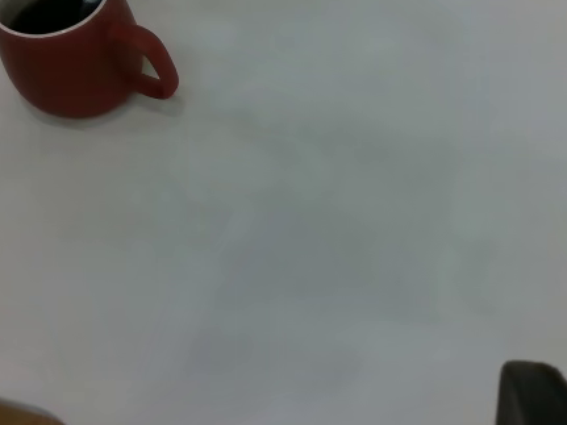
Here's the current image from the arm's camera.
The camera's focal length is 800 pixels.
The camera sees the cup at pixel x=73, y=74 at a depth of 20.7 inches.
The distance of the cup at pixel x=73, y=74 from the spot at pixel x=245, y=280 is about 7.0 inches.
In this image, the depth of the spot at pixel x=274, y=401 is roughly 18.5 inches.
The range from the camera to the spot at pixel x=192, y=205 is 21.1 inches.
Looking through the camera, the spot at pixel x=245, y=280 is about 20.0 inches away.
The estimated depth of the spot at pixel x=234, y=317 from the camera is 19.5 inches.
The estimated depth of the spot at pixel x=463, y=1 from the camera is 24.5 inches.
The depth of the spot at pixel x=561, y=324 is 19.4 inches.
